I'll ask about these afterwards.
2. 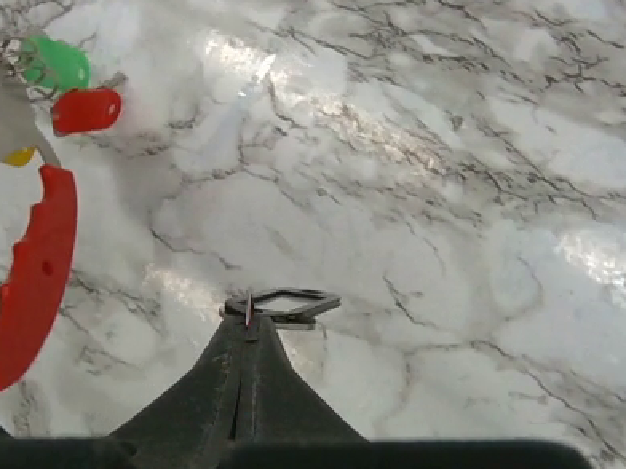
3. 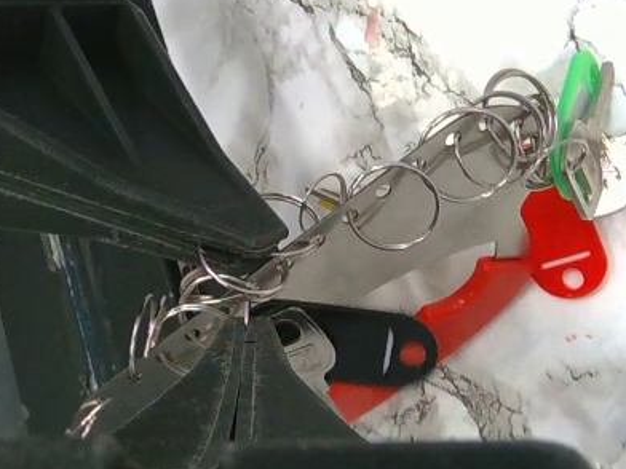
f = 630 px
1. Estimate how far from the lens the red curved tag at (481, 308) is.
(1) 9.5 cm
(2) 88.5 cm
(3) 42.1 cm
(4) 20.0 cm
4
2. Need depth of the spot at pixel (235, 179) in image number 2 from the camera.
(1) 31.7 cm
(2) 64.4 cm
1
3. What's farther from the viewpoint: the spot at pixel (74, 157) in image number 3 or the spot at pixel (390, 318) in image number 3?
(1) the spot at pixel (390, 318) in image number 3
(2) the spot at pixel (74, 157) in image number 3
1
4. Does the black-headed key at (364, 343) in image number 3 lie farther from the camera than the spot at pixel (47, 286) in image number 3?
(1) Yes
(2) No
2
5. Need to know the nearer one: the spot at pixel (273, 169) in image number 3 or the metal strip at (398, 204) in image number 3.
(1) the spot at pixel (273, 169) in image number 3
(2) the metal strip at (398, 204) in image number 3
2
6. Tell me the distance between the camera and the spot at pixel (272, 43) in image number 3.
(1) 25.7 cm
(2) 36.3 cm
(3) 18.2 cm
1
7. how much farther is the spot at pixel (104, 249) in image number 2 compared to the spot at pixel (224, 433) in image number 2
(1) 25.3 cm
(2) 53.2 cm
1
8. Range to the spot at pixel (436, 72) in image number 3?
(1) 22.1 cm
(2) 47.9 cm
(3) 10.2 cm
1
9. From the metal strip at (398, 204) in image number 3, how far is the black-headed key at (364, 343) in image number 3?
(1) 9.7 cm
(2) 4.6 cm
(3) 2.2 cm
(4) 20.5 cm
2
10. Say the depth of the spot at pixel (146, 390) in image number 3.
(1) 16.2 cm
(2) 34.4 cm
1
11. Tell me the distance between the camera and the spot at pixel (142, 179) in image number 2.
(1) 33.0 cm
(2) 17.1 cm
1
